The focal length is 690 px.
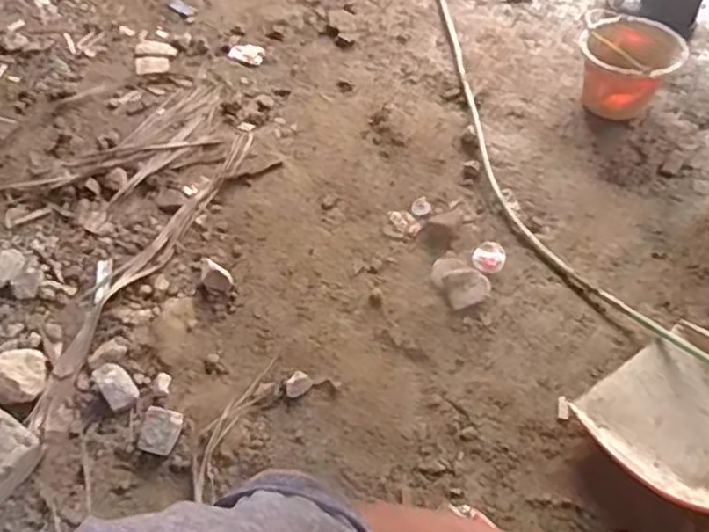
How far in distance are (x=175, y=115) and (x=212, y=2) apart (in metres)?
0.562

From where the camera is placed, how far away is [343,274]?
184.5cm

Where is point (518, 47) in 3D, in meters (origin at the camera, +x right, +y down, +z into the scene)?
(0.539, -0.717, 2.299)

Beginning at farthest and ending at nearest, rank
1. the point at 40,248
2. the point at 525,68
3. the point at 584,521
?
1. the point at 525,68
2. the point at 40,248
3. the point at 584,521

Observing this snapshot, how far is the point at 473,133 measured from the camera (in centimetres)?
206.8

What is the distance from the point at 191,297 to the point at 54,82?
1001 mm

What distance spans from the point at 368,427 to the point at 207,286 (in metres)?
0.566

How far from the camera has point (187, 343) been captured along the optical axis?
175.7 centimetres

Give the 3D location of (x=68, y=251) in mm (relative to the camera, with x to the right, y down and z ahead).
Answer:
(-807, -40, 1905)

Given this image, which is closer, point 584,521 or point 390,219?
point 584,521

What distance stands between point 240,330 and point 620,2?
1726 mm

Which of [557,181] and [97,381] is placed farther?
[557,181]

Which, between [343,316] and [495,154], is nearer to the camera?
[343,316]

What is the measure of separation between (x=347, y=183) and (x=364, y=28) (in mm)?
679

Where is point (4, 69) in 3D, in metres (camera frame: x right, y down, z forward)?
(-1.182, -0.665, 2.279)

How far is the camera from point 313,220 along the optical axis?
1.936m

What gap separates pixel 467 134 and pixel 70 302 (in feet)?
4.025

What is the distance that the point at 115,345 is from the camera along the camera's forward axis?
174.7 centimetres

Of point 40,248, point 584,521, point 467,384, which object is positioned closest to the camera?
point 584,521

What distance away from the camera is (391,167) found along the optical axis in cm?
202.8

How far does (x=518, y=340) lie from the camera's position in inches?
66.85

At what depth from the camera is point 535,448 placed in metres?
1.545

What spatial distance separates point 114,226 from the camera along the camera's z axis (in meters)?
1.946
